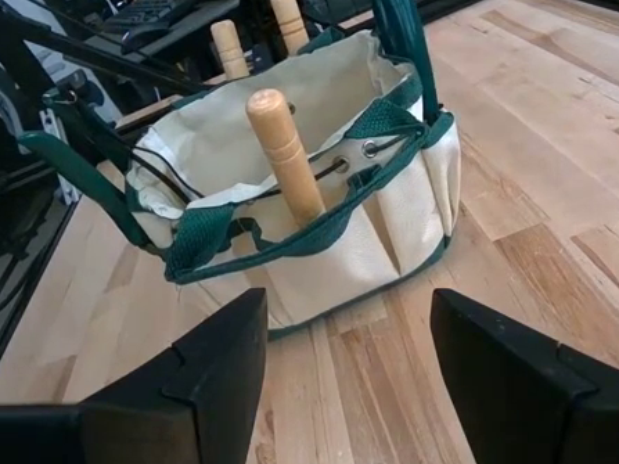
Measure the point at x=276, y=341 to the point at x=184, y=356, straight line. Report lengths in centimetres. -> About 26.2 cm, straight-line.
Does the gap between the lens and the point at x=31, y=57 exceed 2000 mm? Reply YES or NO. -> NO.
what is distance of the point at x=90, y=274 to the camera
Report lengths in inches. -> I'd say 19.3 in.
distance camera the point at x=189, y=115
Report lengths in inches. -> Around 12.3 in.
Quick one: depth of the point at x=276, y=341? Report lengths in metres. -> 0.325 m.
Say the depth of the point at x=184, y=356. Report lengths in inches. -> 2.7 in, roughly.
